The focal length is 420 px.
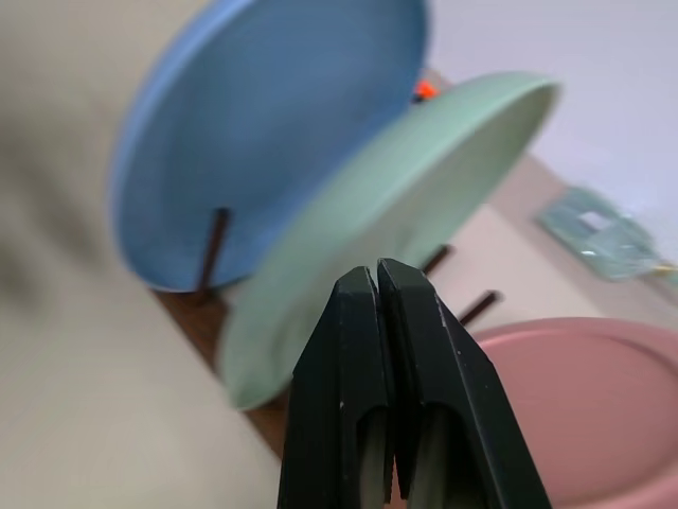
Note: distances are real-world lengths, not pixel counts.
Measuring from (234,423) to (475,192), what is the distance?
0.191m

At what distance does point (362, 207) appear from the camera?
107 millimetres

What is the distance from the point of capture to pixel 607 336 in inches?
8.02

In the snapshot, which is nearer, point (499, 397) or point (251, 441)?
point (499, 397)

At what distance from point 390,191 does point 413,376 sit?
0.195 feet

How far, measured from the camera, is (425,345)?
0.065 meters

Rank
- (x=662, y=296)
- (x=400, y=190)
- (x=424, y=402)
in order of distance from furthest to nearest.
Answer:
1. (x=662, y=296)
2. (x=400, y=190)
3. (x=424, y=402)

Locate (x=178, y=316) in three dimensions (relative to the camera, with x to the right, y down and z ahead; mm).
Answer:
(-93, 38, 251)

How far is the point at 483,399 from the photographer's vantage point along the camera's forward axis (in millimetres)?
60

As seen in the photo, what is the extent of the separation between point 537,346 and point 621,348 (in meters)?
0.036

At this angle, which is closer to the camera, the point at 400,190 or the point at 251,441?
the point at 400,190

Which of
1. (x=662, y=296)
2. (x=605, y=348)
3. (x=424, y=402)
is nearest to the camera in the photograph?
(x=424, y=402)

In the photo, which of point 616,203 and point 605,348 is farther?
point 616,203

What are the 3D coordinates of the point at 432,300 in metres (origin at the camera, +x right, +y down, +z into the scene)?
(0.018, 0.008, 0.074)

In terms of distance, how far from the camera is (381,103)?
0.258 m

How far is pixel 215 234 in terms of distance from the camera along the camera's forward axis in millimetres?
219

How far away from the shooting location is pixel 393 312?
2.90 inches

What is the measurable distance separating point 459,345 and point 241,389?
109 mm

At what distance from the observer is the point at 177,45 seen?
0.132 metres

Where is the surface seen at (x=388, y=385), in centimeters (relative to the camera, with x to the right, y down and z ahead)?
(0.8, 2.0, 6.3)

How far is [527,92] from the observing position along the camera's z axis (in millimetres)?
130

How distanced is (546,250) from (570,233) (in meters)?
0.049
